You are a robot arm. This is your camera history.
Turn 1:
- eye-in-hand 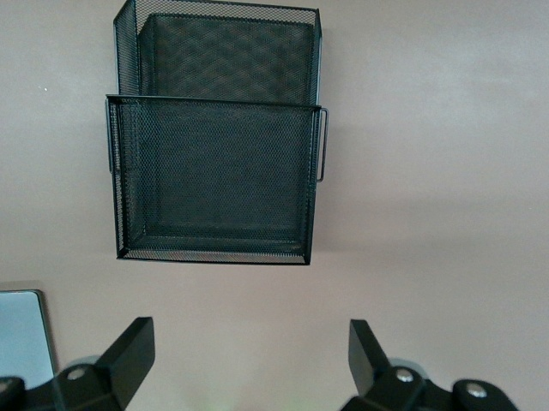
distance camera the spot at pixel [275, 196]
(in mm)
541mm
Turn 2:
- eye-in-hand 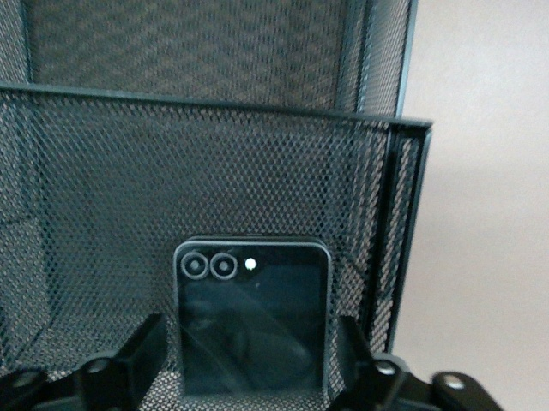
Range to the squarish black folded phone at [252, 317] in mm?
158mm
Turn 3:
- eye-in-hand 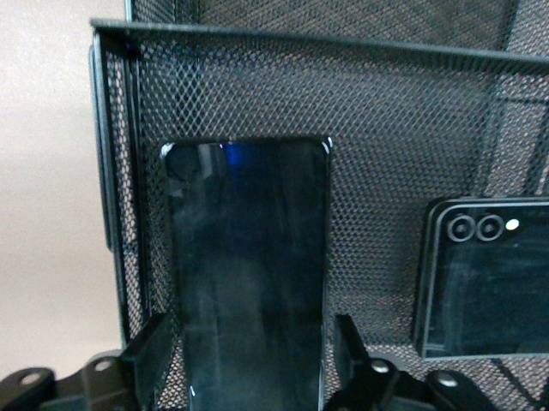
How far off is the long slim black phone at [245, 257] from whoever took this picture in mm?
139mm
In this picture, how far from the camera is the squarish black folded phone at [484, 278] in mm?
154mm
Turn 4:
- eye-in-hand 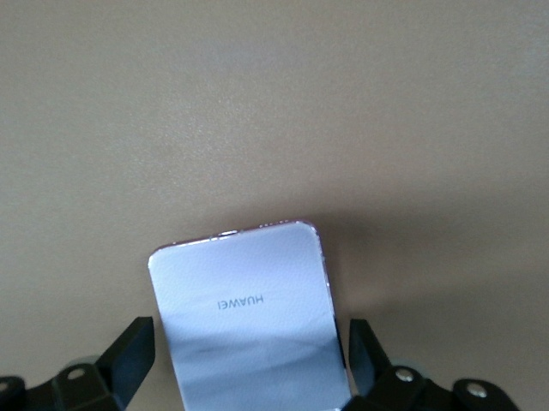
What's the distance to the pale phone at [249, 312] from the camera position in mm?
130mm
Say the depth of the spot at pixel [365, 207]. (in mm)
151mm
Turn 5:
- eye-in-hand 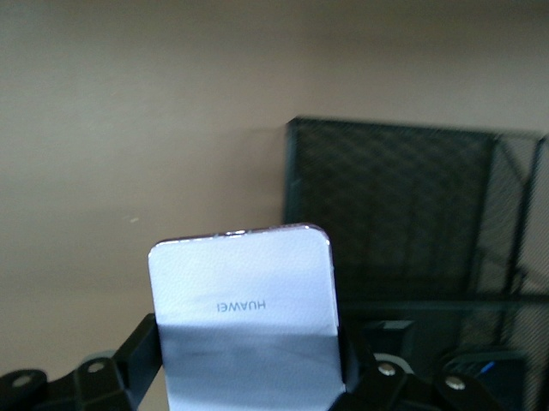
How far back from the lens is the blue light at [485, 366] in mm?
304mm
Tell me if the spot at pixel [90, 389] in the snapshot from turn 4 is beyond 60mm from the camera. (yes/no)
yes
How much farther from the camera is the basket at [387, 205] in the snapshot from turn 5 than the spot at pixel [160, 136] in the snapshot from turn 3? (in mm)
232mm
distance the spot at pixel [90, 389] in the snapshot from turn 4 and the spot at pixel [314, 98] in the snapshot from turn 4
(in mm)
137mm
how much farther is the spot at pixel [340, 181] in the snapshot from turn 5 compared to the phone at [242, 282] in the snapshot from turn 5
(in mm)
243mm
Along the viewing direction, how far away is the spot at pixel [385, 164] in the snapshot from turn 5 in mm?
374mm
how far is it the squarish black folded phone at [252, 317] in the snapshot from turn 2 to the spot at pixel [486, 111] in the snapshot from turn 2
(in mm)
270mm
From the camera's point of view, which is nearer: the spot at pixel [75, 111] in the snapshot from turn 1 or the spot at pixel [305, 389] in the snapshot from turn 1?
the spot at pixel [75, 111] in the snapshot from turn 1
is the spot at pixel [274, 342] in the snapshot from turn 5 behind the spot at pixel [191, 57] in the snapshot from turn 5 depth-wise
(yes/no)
no
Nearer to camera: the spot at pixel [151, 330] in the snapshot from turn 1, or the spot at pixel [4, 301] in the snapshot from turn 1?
the spot at pixel [151, 330] in the snapshot from turn 1
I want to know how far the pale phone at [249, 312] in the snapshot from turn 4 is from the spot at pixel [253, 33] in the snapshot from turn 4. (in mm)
121mm
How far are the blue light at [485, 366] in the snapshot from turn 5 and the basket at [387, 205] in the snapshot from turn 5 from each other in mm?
182mm
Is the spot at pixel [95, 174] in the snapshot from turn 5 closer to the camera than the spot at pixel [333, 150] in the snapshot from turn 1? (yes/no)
yes
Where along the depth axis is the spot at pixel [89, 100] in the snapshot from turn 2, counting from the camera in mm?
136mm
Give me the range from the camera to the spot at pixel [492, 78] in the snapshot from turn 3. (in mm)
165mm
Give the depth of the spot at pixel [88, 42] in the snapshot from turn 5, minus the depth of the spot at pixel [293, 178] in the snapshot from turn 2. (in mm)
66mm
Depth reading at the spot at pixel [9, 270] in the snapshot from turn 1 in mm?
568mm
